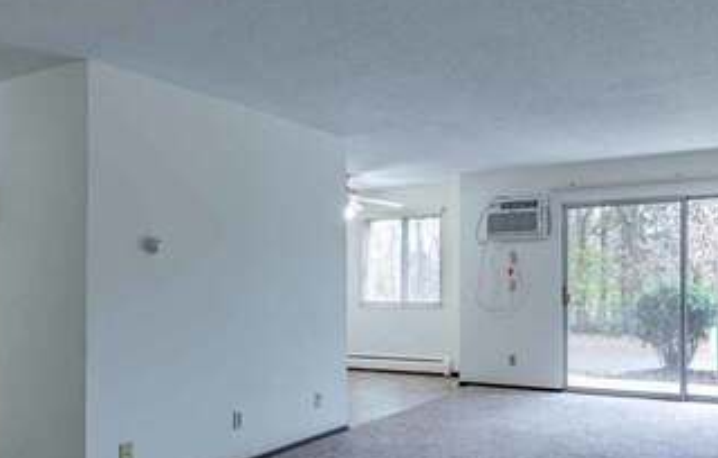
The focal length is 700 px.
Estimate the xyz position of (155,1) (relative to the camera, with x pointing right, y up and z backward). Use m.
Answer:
(-0.79, 0.89, -2.96)

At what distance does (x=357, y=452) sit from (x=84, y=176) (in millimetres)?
2413

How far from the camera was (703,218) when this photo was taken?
6.18m

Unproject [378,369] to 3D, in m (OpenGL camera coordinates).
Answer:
(0.26, -1.75, -8.54)

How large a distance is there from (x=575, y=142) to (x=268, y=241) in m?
2.72

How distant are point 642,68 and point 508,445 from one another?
8.46 ft

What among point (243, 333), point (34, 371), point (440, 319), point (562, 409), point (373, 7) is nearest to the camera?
point (373, 7)

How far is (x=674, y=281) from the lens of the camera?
20.5 ft

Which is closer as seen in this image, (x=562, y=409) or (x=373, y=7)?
(x=373, y=7)

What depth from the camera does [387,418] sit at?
570cm

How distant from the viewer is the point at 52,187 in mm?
3751

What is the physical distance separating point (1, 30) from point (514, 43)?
2.30m

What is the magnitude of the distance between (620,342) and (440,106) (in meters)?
3.42

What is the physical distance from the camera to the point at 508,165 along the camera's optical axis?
7015 mm

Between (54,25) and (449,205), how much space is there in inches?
220

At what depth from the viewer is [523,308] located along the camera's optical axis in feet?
23.1

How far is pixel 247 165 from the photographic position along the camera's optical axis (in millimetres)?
4615

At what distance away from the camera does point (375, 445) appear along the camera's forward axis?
477 cm

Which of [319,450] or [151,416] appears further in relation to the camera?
[319,450]

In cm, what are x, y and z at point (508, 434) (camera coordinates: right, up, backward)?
(111, -152, -496)

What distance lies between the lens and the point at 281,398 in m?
4.73

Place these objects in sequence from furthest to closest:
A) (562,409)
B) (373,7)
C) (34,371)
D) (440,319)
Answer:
1. (440,319)
2. (562,409)
3. (34,371)
4. (373,7)

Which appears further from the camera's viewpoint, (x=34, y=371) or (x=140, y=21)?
(x=34, y=371)
